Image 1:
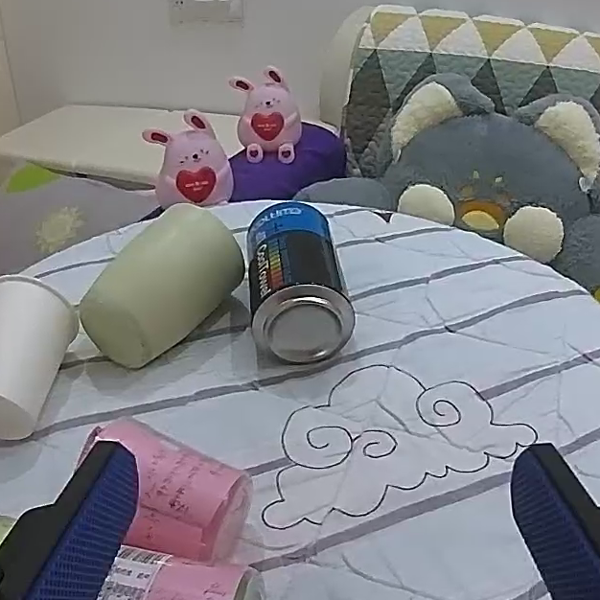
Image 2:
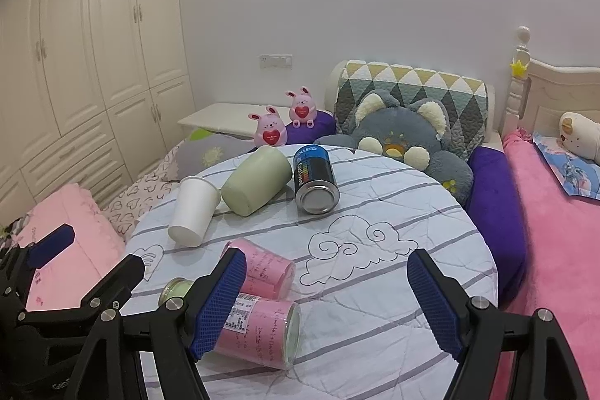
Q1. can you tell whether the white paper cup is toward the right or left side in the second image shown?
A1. left

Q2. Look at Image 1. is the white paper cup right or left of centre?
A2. left

